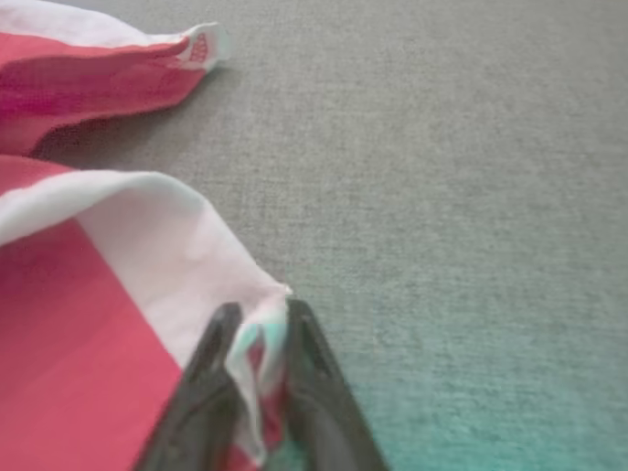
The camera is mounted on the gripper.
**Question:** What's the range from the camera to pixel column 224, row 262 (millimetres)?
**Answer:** Looks like 105 mm.

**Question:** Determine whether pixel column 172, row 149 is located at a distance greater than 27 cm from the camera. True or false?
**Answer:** False

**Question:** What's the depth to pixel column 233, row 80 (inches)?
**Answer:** It's roughly 6.6 in from the lens.

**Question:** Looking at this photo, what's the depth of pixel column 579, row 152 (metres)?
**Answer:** Depth: 0.142 m.

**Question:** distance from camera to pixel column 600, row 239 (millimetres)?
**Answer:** I'd estimate 119 mm.

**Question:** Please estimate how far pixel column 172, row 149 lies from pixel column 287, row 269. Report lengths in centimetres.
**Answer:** Just about 6.0 cm.

